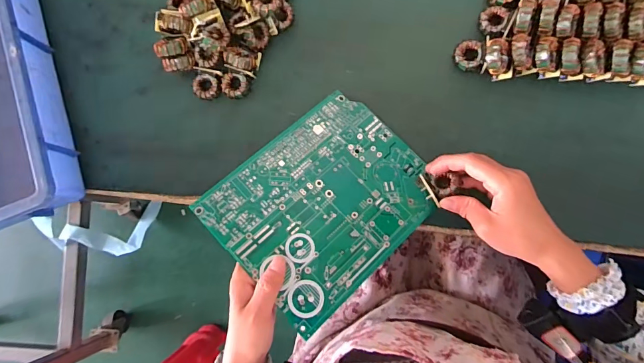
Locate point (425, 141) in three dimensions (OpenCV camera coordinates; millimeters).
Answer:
(122, -46, 439)

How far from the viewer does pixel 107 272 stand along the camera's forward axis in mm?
1094

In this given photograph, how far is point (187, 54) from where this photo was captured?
1.469 ft

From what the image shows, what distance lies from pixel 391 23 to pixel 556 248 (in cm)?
30.0

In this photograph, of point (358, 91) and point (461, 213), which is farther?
point (358, 91)

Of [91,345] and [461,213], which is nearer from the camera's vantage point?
[461,213]

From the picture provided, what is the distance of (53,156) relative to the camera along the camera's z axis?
0.415 meters

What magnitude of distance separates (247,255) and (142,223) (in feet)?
2.964

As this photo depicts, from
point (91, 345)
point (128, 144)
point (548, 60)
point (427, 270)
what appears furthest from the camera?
point (91, 345)

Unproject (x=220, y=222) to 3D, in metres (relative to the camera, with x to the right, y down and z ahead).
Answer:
(-0.103, 0.042, 0.382)

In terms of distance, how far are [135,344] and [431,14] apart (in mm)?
1099

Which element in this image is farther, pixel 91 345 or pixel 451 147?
pixel 91 345

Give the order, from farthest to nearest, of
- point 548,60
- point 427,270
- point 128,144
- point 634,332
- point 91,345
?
point 91,345 > point 427,270 > point 128,144 > point 548,60 > point 634,332

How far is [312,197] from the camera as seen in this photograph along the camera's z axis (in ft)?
1.318

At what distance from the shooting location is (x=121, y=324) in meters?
1.100

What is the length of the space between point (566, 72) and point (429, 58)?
145mm

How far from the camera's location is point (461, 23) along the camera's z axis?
435 mm

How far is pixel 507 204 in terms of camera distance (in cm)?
34.3

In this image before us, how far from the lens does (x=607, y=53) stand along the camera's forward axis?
0.396 metres

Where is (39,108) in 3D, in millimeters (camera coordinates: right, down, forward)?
(-314, -81, 417)

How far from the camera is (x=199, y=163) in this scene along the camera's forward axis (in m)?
0.473

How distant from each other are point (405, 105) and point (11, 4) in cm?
47.8

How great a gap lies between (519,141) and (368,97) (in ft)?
0.594
